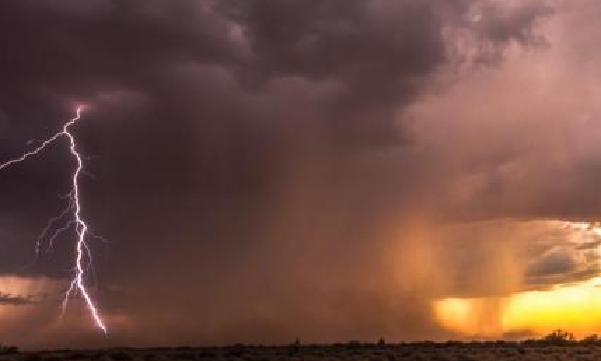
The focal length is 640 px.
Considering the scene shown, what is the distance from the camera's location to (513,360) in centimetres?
4190

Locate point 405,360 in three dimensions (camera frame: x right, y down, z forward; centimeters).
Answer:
(750, 1291, 4576)

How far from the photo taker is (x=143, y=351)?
74479 mm

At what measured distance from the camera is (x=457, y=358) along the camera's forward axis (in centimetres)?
4751

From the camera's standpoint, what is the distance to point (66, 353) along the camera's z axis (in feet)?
222

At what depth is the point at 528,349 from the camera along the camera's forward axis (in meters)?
71.5

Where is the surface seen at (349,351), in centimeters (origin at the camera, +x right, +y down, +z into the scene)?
(511, 1801, 6674)

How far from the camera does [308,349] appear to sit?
76.2 m

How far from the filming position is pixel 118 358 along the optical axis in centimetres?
5199

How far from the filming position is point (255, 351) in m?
67.2

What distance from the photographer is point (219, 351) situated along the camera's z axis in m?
70.5
